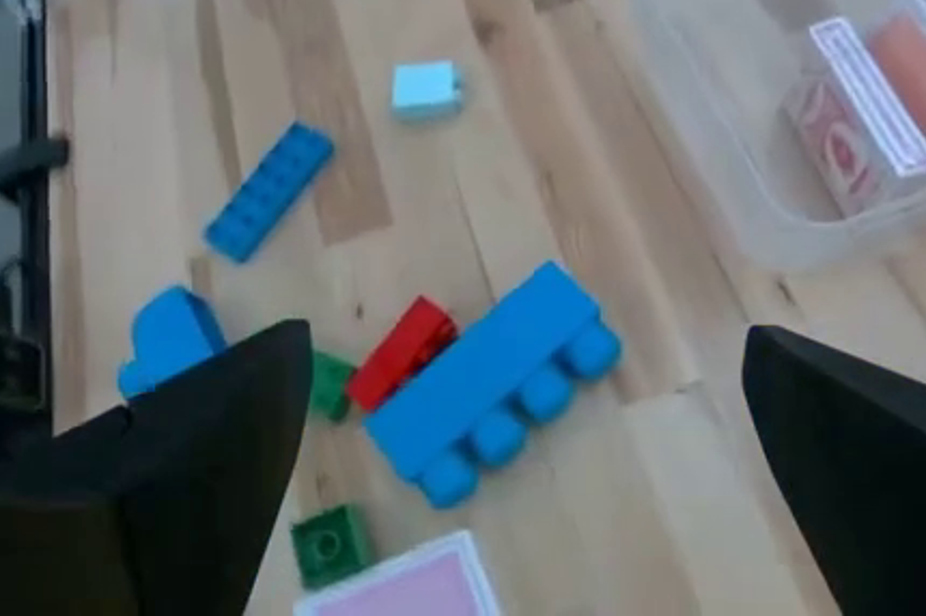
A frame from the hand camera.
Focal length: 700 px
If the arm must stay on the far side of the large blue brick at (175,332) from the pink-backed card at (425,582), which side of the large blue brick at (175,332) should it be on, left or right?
left
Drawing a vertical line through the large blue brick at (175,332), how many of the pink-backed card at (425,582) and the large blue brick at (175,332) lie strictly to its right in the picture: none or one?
one
